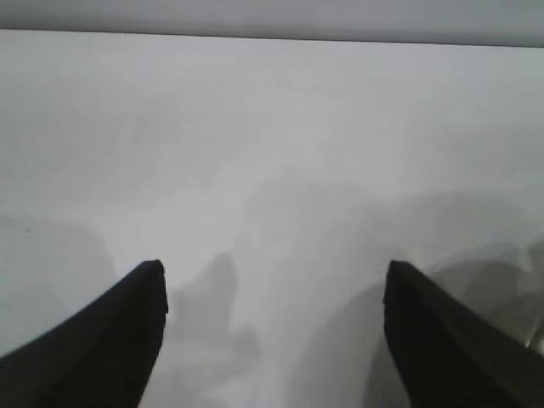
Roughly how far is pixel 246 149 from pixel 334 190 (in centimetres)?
6.8

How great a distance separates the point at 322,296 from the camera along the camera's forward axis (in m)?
0.282

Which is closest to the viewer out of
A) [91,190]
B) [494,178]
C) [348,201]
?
[91,190]

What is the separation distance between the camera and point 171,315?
24.6 cm

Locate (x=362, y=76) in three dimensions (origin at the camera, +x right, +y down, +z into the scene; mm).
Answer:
(66, -91, 342)

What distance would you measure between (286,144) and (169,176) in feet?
0.274

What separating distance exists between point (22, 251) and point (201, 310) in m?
0.099

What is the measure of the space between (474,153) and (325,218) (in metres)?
0.154

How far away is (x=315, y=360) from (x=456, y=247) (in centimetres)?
14.1

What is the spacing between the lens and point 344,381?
0.896 feet

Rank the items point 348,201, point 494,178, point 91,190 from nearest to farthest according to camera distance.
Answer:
point 91,190 → point 348,201 → point 494,178

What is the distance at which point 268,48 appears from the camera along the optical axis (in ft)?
1.037

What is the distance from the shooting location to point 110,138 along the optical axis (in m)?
0.259

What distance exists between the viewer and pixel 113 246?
0.801 ft

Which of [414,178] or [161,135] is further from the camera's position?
[414,178]

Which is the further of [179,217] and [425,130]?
[425,130]

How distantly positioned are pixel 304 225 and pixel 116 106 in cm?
13.9

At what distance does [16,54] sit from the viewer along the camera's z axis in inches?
9.89

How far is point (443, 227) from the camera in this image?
332 millimetres

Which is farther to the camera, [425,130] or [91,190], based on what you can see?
[425,130]

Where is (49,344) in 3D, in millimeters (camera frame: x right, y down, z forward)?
(-41, 27, 79)

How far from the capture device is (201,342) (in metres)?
0.248

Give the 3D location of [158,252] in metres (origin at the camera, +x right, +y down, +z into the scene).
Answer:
(-0.068, 0.034, 0.252)
